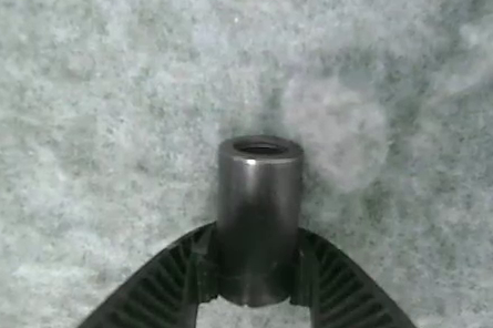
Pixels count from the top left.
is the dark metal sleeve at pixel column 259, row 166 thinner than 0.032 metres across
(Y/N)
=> Y.
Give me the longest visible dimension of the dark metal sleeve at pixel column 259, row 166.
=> 0.040 metres.
